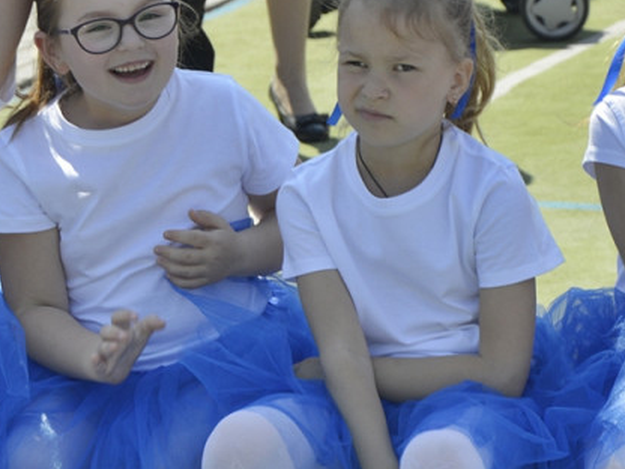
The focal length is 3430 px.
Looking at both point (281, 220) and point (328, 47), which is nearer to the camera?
point (281, 220)

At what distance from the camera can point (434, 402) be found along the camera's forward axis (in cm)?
480

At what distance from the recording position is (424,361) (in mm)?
4923

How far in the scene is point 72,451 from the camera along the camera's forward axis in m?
4.85

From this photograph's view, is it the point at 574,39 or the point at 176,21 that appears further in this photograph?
the point at 574,39

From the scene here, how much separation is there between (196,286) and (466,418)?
2.34 feet

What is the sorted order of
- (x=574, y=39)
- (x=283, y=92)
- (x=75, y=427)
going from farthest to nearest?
(x=574, y=39)
(x=283, y=92)
(x=75, y=427)

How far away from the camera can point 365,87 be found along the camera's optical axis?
194 inches

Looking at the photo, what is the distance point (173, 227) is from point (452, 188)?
527mm

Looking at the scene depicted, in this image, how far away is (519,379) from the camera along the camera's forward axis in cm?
487

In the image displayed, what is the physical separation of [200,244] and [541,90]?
608 cm

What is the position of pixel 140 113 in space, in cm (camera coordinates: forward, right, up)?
(535, -27, 19)

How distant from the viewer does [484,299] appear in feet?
16.2

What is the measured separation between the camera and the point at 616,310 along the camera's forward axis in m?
5.29

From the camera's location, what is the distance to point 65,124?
535cm

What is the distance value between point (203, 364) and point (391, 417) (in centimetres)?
29

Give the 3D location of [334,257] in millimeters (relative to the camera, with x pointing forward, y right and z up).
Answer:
(5019, 32, -34)

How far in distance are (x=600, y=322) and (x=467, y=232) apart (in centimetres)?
44

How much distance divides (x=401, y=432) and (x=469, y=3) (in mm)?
655

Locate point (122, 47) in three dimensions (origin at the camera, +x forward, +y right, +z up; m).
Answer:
(5.15, -0.29, 0.28)

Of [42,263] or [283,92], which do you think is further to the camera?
[283,92]

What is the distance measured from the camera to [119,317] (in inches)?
193

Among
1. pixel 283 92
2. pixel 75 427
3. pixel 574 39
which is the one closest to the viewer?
pixel 75 427
